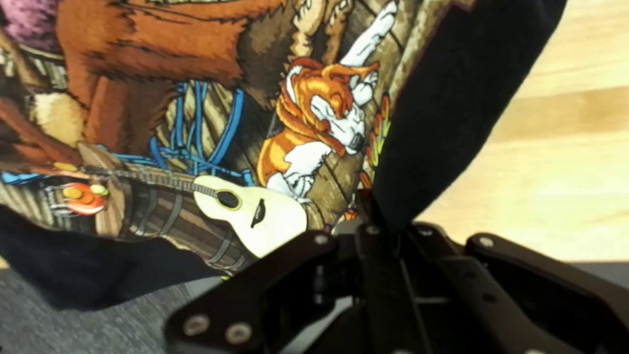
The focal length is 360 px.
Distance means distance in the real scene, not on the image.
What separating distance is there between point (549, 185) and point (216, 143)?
0.21 meters

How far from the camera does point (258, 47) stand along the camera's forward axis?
202 millimetres

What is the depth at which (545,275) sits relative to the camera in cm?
10.3

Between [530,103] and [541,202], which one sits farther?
[541,202]

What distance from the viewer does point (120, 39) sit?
211 mm

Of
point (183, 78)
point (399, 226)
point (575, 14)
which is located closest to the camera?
point (399, 226)

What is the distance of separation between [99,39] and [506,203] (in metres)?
0.27

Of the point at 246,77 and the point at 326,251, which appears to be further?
the point at 246,77

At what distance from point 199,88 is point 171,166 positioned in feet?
0.20

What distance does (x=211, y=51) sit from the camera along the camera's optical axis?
20.7 cm

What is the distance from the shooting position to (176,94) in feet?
0.73

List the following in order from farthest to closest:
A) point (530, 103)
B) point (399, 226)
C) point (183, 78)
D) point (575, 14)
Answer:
point (183, 78)
point (530, 103)
point (575, 14)
point (399, 226)

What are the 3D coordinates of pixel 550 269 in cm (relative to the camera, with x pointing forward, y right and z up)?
(10.6, 6.9, -2.7)

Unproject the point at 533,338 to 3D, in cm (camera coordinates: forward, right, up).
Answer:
(7.2, 4.3, -3.2)

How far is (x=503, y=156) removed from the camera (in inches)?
8.36

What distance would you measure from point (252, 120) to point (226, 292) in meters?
0.15

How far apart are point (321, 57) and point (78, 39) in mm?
145

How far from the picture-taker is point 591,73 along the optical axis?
17.9 cm

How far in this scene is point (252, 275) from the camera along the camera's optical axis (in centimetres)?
9.9

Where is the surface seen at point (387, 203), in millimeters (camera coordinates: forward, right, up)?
(150, 30, -11)

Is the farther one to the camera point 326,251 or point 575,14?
point 575,14

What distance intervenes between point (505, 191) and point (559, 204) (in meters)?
0.03

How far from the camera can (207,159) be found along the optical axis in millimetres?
242
